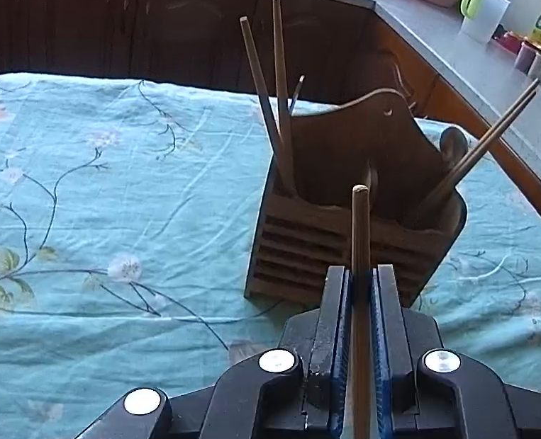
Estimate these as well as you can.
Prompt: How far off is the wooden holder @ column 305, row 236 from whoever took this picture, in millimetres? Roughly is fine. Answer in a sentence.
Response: The camera is 319 millimeters from the wooden holder @ column 305, row 236.

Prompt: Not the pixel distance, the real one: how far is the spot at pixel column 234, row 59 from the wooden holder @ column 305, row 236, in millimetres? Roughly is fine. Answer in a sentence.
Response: I'd say 1094 millimeters.

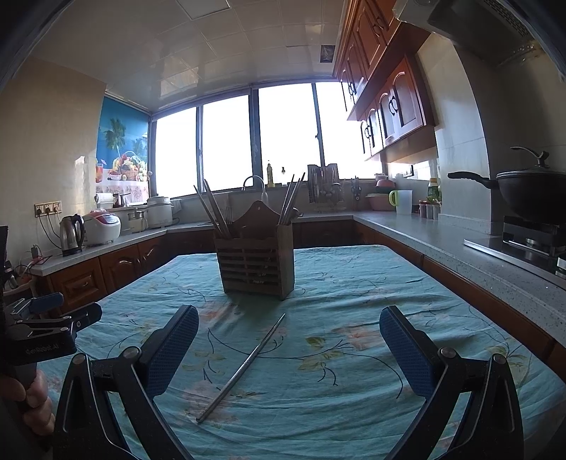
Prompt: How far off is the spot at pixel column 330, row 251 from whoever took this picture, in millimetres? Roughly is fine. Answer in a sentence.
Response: The camera is 701 millimeters from the spot at pixel column 330, row 251.

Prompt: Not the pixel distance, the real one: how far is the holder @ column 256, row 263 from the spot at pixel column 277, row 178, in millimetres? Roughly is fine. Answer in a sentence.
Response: I'd say 1731 millimeters.

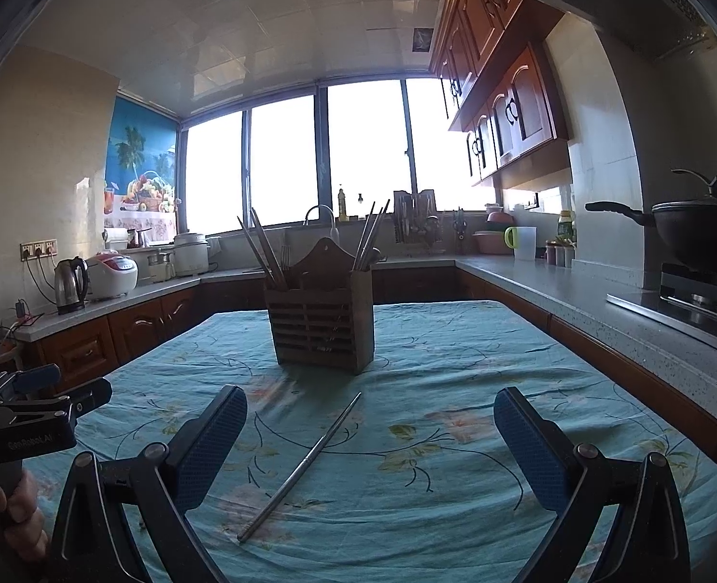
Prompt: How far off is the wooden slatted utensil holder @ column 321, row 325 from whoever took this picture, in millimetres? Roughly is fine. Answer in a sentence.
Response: The camera is 400 millimeters from the wooden slatted utensil holder @ column 321, row 325.

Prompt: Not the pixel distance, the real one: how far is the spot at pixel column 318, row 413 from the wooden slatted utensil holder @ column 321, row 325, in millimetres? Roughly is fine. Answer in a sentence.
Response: I'd say 133 millimeters.

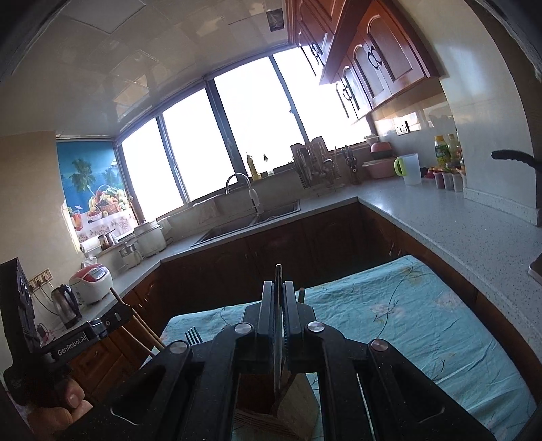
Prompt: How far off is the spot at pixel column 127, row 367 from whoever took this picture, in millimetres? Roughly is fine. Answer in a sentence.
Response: The camera is 762 millimeters from the spot at pixel column 127, row 367.

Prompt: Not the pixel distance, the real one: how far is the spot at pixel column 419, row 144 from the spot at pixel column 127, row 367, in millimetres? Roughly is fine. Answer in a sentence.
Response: I'd say 2210 millimeters.

